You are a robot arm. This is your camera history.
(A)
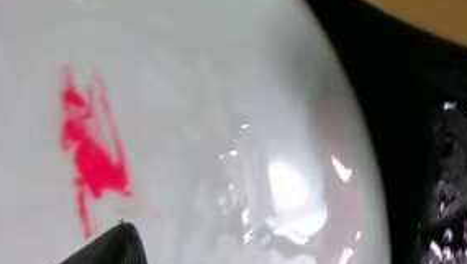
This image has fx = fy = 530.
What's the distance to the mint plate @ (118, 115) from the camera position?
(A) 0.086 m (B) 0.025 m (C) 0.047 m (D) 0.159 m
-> D
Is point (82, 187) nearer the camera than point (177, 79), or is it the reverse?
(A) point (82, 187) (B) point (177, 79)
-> B
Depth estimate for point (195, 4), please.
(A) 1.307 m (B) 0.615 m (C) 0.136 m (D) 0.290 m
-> C
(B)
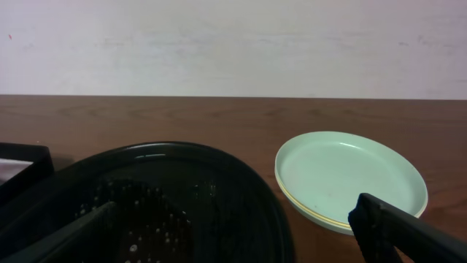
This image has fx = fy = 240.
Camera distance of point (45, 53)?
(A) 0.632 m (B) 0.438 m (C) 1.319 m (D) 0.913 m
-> A
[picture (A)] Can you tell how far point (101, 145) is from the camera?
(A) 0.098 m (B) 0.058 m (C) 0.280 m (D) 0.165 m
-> D
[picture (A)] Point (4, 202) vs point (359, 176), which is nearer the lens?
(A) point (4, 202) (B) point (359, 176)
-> B
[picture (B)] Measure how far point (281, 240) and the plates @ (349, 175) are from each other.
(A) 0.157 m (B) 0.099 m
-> A
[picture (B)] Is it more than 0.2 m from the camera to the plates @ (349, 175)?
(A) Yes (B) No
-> A
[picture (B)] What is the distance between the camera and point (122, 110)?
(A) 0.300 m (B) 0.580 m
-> B
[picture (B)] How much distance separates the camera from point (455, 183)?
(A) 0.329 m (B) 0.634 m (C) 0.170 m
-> A
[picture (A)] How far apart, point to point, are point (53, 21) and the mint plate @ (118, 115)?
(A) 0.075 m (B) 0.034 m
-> B
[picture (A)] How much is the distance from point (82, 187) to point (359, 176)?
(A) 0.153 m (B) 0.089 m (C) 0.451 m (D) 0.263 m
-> B
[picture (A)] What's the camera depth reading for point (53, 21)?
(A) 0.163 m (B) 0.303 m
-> A
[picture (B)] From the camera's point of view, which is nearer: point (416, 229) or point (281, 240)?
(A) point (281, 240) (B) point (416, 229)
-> B
